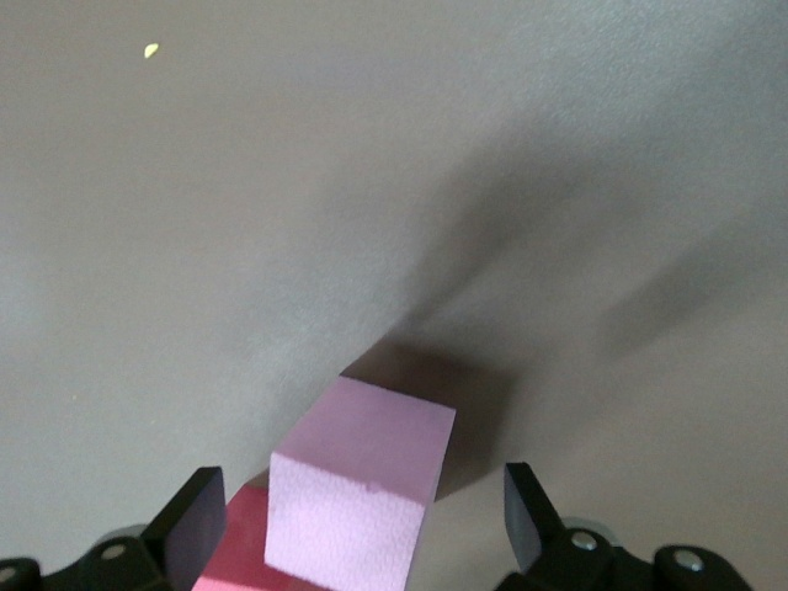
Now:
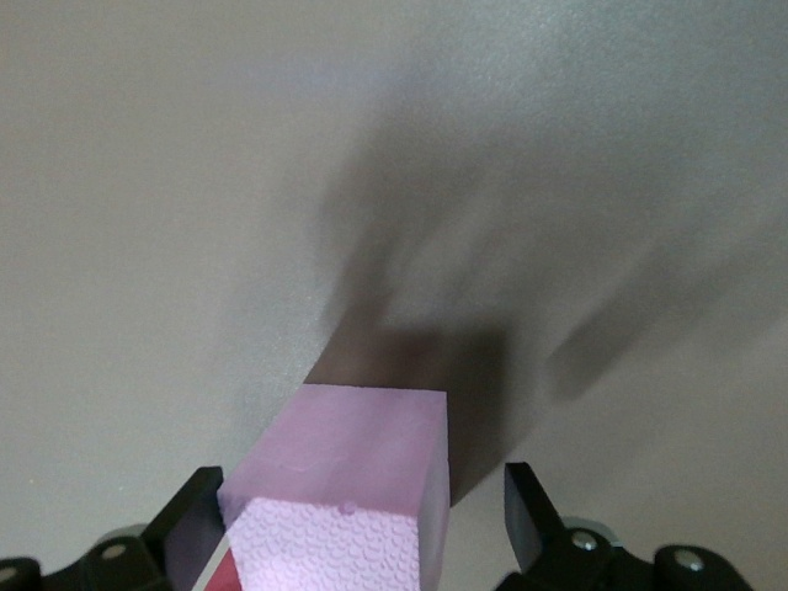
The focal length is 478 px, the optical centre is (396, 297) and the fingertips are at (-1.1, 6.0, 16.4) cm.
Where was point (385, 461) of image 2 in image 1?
[405, 455]
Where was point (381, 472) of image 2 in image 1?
[401, 463]
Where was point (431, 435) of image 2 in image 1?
[441, 443]
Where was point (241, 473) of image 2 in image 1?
[289, 442]
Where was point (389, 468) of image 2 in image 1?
[408, 461]
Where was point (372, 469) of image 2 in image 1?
[394, 459]
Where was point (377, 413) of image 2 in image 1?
[399, 415]
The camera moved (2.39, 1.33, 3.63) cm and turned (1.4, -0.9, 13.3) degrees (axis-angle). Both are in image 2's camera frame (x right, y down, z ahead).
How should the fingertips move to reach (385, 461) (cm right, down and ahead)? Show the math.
Same point in image 1: (405, 455)
Lens distortion: small
Without the rotation = (405, 455) rotated by (-1.4, 0.9, -13.3) degrees = (450, 461)
Parallax in x = 450 - 385 = 65 px
Pixels from centre = 450 - 396 = 54 px
Depth = (focal length × move right - pixels from centre × move ahead) / parallax = (478 × 2.39 - 54 × 3.63) / 65 = (1142.42 - 196.02) / 65 = 946.4 / 65 = 14.6 cm
Right of the camera = (x - centre x) × depth / focal length = (385 - 396) × 14.6 / 478 = -0.3 cm
Down from the camera = (y - centre y) × depth / focal length = (461 - 297) × 14.6 / 478 = 5.0 cm
Offset = (right, down, depth) - fingertips = (-0.3, 5.0, 14.6) - (-1.1, 6.0, 16.4) = (0.8, -1.0, -1.8) cm
Between the fingers? maybe
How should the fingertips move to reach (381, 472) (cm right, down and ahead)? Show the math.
Same point in image 1: (401, 463)
Lens distortion: small
Without the rotation = (401, 463) rotated by (-1.4, 0.9, -13.3) degrees = (448, 470)
Parallax in x = 448 - 381 = 67 px
Pixels from centre = 448 - 396 = 52 px
Depth = (focal length × move right - pixels from centre × move ahead) / parallax = (478 × 2.39 - 52 × 3.63) / 67 = (1142.42 - 188.76) / 67 = 953.66 / 67 = 14.2 cm
Right of the camera = (x - centre x) × depth / focal length = (381 - 396) × 14.2 / 478 = -0.4 cm
Down from the camera = (y - centre y) × depth / focal length = (472 - 297) × 14.2 / 478 = 5.2 cm
Offset = (right, down, depth) - fingertips = (-0.4, 5.2, 14.2) - (-1.1, 6.0, 16.4) = (0.7, -0.8, -2.2) cm
Between the fingers? yes
